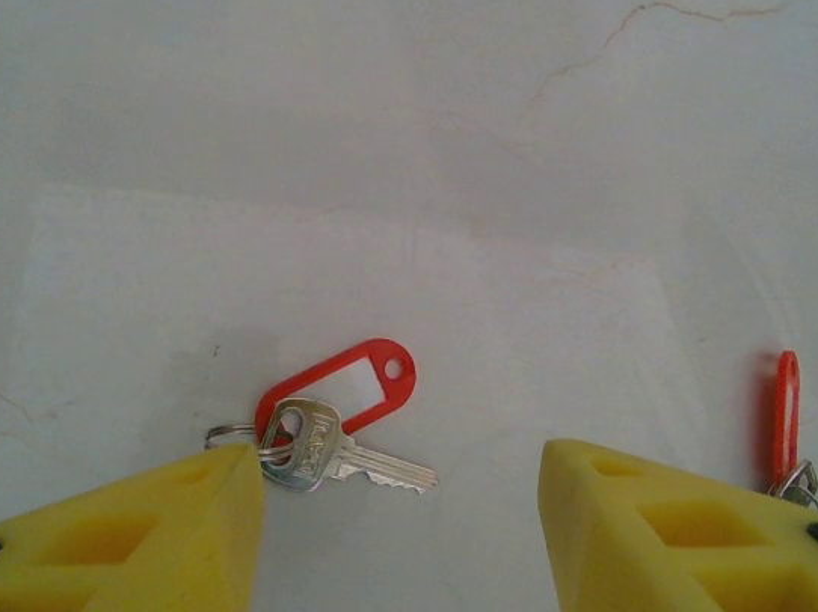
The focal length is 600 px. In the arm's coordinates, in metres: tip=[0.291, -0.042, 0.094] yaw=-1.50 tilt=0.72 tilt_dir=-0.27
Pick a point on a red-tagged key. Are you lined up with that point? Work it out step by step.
Red-tagged key: at (337, 446)
Where the gripper would land, going straight down: (321, 433)
Offset right in the image: about 0.005 m
Offset up in the image: about -0.004 m
Image right, in the arm's axes = (cos(yaw), sin(yaw)) = (cos(-1.50), sin(-1.50)) = (0.071, -0.997)
Image up, in the arm's axes = (-sin(yaw), cos(yaw)) = (0.997, 0.071)
Move = offset right * image right + offset up * image up = 0.005 * (0.071, -0.997) + (-0.004) * (0.997, 0.071) = (-0.004, -0.005) m
Goal = tip + move = (0.291, -0.042) + (-0.004, -0.005) = (0.287, -0.047) m
Length of the move = sqrt((-0.004)^2 + (-0.005)^2) = 0.006 m
Lined up (within 0.02 m)? 0.006 < 0.02, so yes
